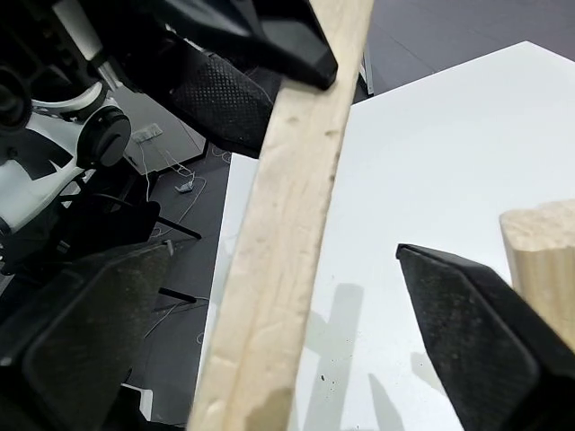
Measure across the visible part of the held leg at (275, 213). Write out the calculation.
True span ≈ 2.3 cm
Edges: (247, 208), (324, 224)
Apparent span = √((324 - 247)² + (224 - 208)²) = 79 px
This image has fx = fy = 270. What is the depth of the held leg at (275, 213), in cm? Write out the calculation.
Distance from the camera = focal length · true span / apparent span = 270 · 2.3 / 79 = 7.9 cm
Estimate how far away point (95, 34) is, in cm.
11.6
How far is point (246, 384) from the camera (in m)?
0.07
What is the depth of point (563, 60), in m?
0.48
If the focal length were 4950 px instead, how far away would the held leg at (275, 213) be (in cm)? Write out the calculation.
Distance from the camera = focal length · true span / apparent span = 4950 · 2.3 / 79 = 144.1 cm
